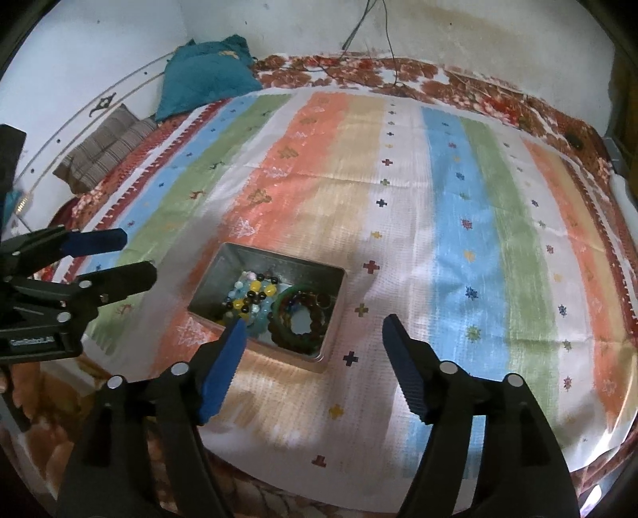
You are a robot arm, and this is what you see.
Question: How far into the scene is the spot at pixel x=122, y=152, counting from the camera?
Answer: 54.0 cm.

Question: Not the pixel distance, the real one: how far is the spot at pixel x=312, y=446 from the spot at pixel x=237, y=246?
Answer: 21.7 cm.

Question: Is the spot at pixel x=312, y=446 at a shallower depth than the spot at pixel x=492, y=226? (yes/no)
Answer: Yes.

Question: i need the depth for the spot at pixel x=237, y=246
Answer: 25.4 cm.

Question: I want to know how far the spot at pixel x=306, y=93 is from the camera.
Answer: 61.3 cm.

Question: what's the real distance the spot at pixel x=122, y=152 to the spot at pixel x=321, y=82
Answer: 69.5 cm.

